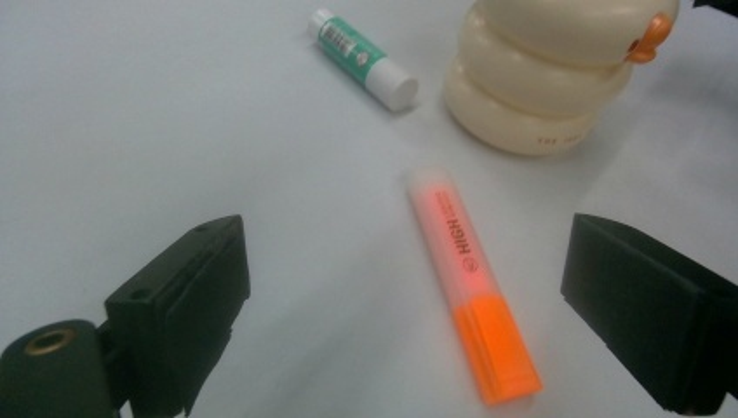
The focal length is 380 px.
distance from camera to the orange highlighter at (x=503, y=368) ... 15 centimetres
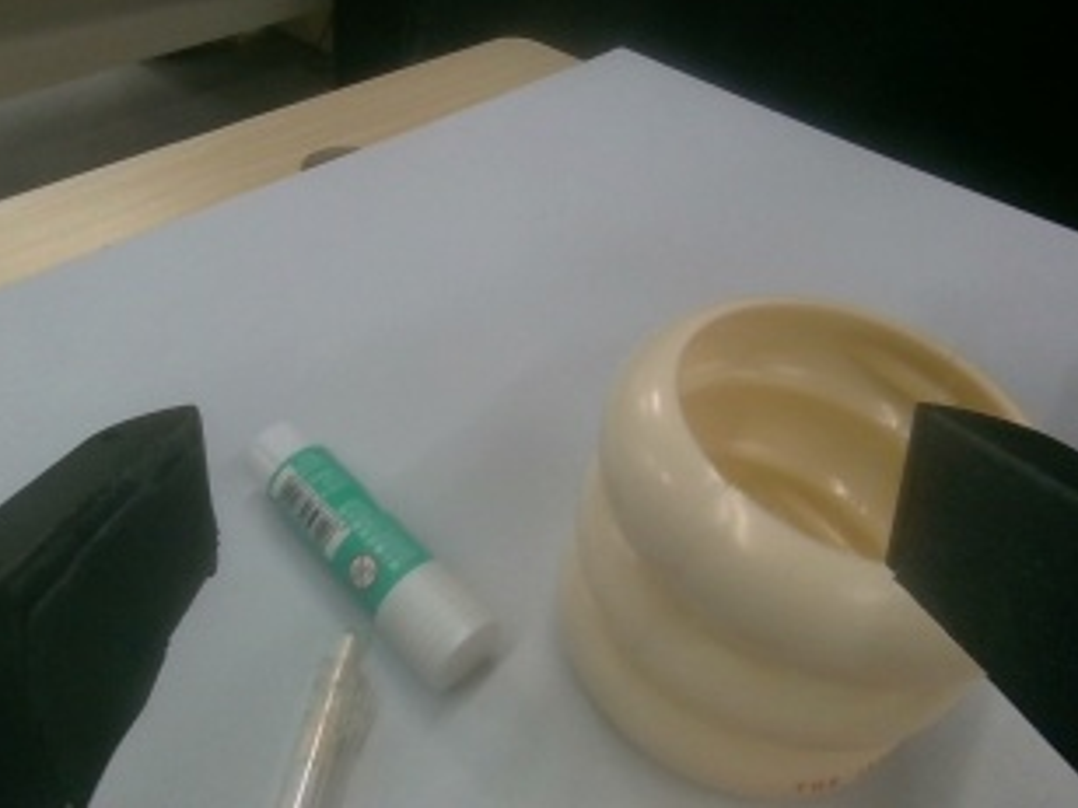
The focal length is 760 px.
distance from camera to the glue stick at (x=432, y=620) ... 20 centimetres
